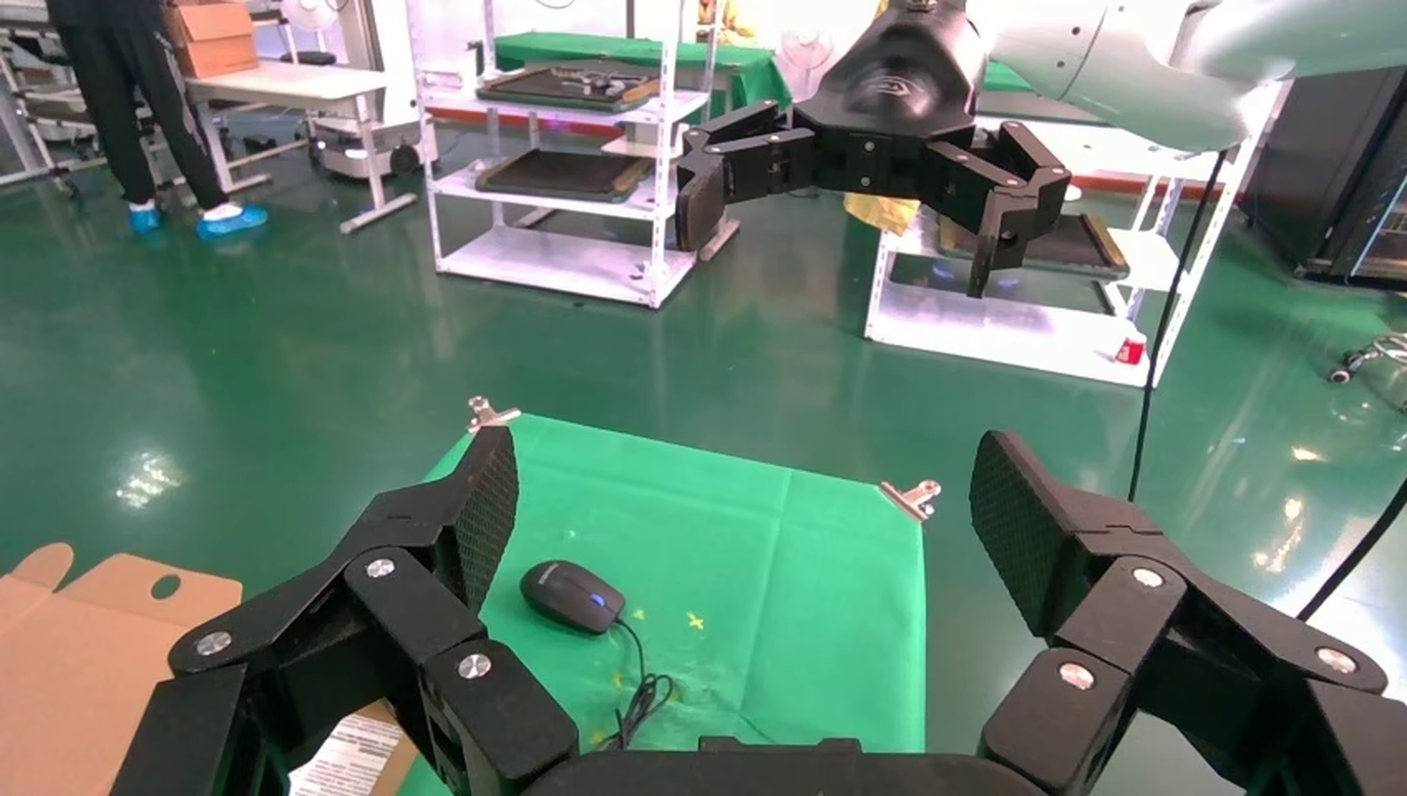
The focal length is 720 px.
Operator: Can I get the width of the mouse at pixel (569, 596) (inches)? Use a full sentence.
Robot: To grasp the mouse at pixel (569, 596), the gripper must open about 2.1 in.
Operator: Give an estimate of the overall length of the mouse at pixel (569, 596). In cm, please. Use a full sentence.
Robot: End to end, the mouse at pixel (569, 596) spans about 9.4 cm.
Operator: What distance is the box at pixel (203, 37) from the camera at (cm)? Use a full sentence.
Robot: In this image, the depth of the box at pixel (203, 37) is roughly 263.5 cm.
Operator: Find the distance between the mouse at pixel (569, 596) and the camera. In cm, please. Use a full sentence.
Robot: The depth of the mouse at pixel (569, 596) is 66.1 cm.
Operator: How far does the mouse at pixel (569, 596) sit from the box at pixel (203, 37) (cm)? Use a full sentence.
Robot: The distance separating the box at pixel (203, 37) and the mouse at pixel (569, 596) is roughly 304.0 cm.
